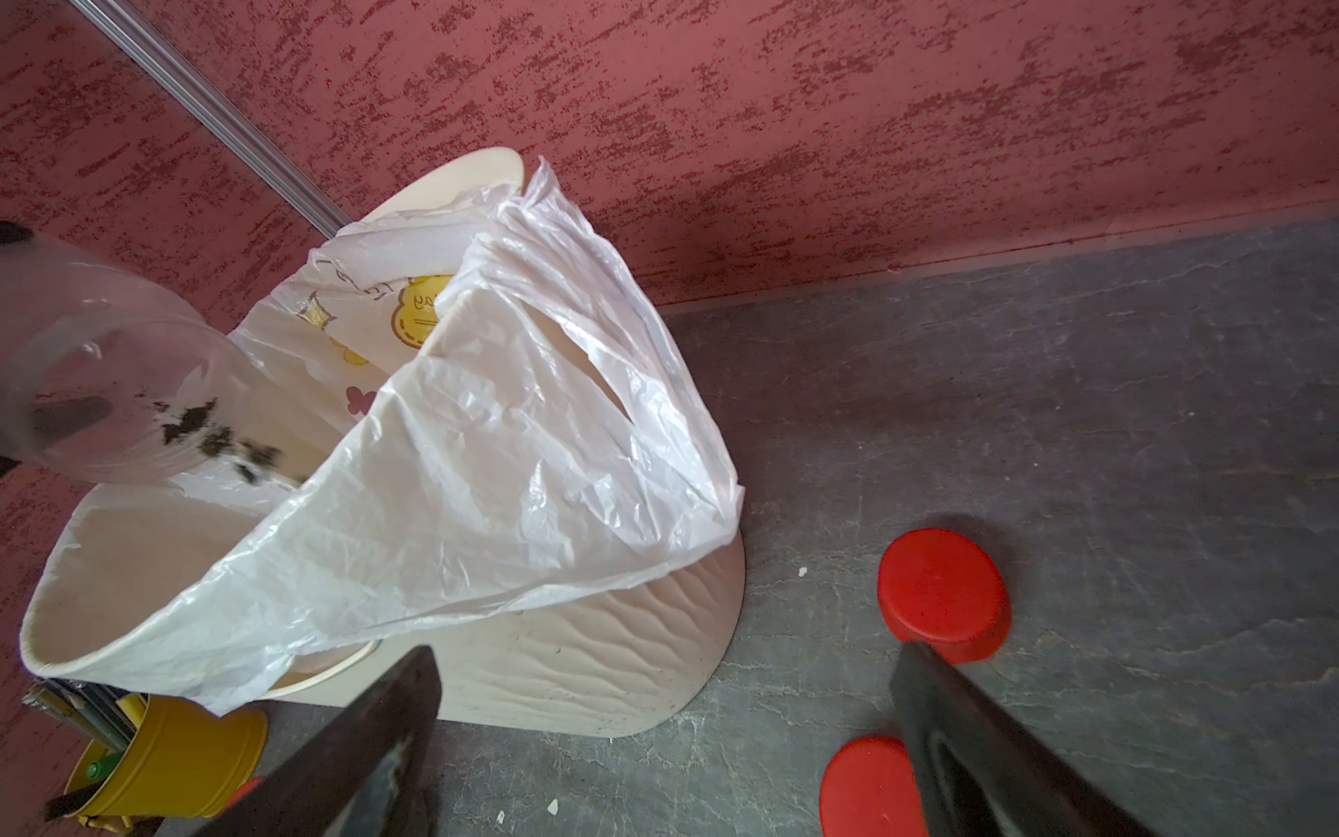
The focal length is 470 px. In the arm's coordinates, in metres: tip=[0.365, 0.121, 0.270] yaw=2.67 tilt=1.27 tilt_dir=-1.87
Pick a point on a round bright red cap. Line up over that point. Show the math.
Round bright red cap: pixel (941, 585)
Where the gripper would land: (873, 805)
Gap right in the image: about 0.067 m
Gap up in the image: about 0.091 m
Image right, in the arm's axes = (cos(yaw), sin(yaw)) = (cos(2.67), sin(2.67)) = (-0.891, 0.454)
Image up, in the arm's axes = (-sin(yaw), cos(yaw)) = (-0.454, -0.891)
Move = gap right * image right + gap up * image up = 0.067 * (-0.891, 0.454) + 0.091 * (-0.454, -0.891) = (-0.101, -0.051) m
New position = tip + move = (0.365, 0.121) + (-0.101, -0.051) = (0.264, 0.070) m
Length of the move = sqrt((-0.101)^2 + (-0.051)^2) = 0.113 m
Lined up already (within 0.02 m)? 0.113 >= 0.02, so no
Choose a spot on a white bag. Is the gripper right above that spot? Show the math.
White bag: pixel (527, 478)
Where the gripper would land: (873, 805)
Gap right in the image: about -0.051 m
Gap up in the image: about 0.062 m
Image right, in the arm's axes = (cos(yaw), sin(yaw)) = (cos(2.67), sin(2.67)) = (-0.891, 0.454)
Image up, in the arm's axes = (-sin(yaw), cos(yaw)) = (-0.454, -0.891)
Move = gap right * image right + gap up * image up = -0.051 * (-0.891, 0.454) + 0.062 * (-0.454, -0.891) = (0.017, -0.078) m
New position = tip + move = (0.365, 0.121) + (0.017, -0.078) = (0.382, 0.043) m
Length of the move = sqrt(0.017^2 + (-0.078)^2) = 0.080 m
Lined up (within 0.02 m)? 0.080 >= 0.02, so no
